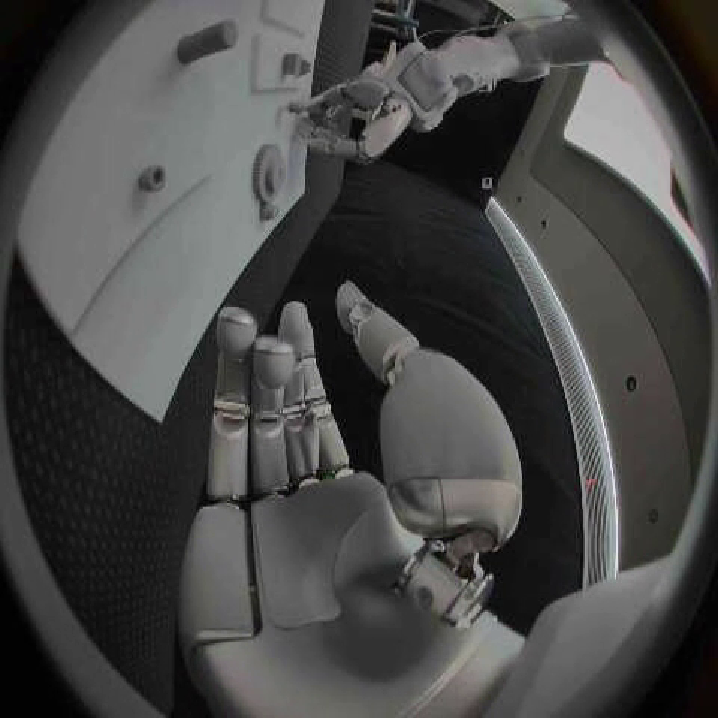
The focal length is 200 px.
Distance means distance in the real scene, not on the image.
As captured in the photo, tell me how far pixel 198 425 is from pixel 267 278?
8.48 inches

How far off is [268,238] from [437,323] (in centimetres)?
82.0

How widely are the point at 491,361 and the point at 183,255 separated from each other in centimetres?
113.4

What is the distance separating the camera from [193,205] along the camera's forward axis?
112 millimetres

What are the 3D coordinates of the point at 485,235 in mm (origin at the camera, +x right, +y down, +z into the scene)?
(1327, -986, 1625)

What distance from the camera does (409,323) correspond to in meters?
0.854

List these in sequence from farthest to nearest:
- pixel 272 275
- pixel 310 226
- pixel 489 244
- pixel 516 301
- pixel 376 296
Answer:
pixel 489 244 → pixel 516 301 → pixel 376 296 → pixel 310 226 → pixel 272 275

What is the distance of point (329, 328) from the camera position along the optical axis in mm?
706

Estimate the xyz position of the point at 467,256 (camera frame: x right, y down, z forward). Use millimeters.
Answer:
(855, -609, 1296)

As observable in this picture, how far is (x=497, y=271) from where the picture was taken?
4.394ft

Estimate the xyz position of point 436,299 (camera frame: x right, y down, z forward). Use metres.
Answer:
(0.426, -0.239, 0.974)

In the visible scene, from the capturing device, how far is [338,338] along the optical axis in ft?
2.217

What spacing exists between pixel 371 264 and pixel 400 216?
62.0 centimetres

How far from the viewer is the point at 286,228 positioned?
0.332 meters

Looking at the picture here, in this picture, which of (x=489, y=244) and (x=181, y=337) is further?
(x=489, y=244)

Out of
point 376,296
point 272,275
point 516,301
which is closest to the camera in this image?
point 272,275

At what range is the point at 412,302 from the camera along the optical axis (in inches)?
36.22

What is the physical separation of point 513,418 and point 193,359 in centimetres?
111.7

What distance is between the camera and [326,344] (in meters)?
0.678

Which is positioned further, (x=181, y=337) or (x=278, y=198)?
(x=278, y=198)

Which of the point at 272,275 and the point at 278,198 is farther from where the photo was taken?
the point at 272,275

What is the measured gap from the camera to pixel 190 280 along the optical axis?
0.450ft

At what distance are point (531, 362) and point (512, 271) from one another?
905mm
